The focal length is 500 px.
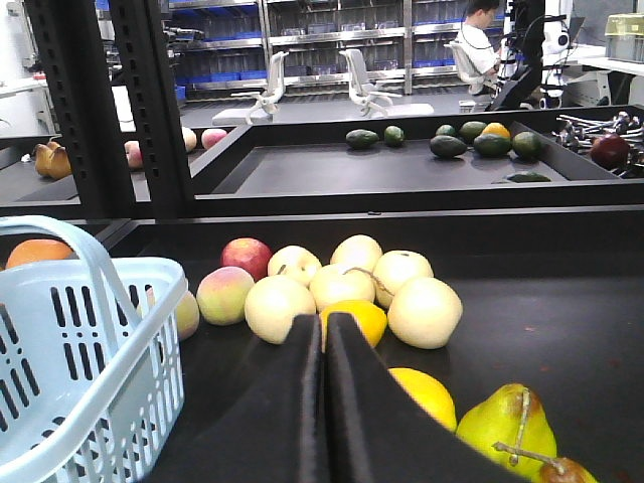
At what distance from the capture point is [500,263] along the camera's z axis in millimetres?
768

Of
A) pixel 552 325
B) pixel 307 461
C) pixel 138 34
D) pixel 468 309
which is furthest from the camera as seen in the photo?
pixel 138 34

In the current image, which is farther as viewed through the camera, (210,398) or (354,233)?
(354,233)

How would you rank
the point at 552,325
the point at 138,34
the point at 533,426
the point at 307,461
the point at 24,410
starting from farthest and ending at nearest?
the point at 138,34 → the point at 552,325 → the point at 24,410 → the point at 533,426 → the point at 307,461

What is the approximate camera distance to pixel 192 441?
479 mm

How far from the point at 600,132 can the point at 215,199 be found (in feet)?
3.501

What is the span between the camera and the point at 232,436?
0.224 ft

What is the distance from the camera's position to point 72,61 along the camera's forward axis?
81.2cm

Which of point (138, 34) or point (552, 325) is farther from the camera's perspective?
point (138, 34)

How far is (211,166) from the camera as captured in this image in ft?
3.926

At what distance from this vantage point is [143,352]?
381 mm

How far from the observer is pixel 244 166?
1387 millimetres

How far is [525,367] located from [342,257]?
0.266 meters

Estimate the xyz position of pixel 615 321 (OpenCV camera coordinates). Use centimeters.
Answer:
(35.8, 11.5, 60.5)

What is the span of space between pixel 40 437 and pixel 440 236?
0.586 meters

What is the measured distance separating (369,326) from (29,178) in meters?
1.299

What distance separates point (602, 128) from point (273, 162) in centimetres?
91.8

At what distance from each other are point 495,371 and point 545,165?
831 millimetres

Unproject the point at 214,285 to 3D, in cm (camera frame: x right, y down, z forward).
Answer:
(-13.4, 7.6, 64.2)

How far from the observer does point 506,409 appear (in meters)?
0.381

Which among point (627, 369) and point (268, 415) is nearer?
point (268, 415)

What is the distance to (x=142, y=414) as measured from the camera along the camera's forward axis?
40.8 cm

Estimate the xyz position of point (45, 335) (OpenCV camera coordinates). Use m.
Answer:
(-0.282, 0.113, 0.520)
